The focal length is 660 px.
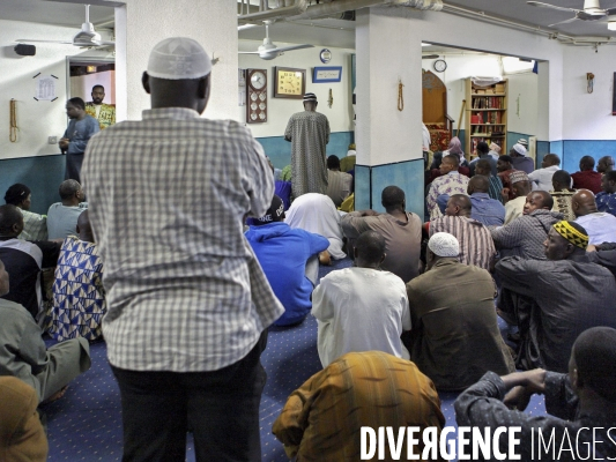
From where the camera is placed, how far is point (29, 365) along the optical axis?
2997 mm

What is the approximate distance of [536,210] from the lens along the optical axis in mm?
4544

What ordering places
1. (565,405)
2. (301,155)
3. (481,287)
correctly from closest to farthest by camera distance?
(565,405), (481,287), (301,155)

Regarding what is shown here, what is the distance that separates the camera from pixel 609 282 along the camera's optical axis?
11.2ft

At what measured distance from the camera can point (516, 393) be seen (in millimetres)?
1858

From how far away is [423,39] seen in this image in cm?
772

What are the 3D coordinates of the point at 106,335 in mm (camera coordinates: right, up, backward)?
(-446, -232, -1474)

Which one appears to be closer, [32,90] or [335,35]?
[32,90]

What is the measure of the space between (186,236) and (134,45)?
310 centimetres

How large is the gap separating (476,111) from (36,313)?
11499mm

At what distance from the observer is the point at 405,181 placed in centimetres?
768

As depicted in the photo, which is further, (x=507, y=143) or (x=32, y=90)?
(x=507, y=143)

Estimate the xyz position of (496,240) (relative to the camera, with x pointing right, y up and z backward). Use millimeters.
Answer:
(1277, -67, -4480)

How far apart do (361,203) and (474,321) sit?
3.97 meters

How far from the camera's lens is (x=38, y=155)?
7914mm

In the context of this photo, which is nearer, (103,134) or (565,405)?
(103,134)

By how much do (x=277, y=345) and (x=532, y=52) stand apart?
8.13 metres

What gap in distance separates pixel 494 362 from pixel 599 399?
173 centimetres

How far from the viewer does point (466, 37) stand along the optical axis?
8426 millimetres

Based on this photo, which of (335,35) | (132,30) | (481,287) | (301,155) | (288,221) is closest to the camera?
(481,287)

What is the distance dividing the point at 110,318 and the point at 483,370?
2353 mm

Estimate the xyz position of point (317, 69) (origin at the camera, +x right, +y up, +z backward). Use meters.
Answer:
(0.16, 2.75, -11.29)

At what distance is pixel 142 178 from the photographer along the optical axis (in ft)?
4.66
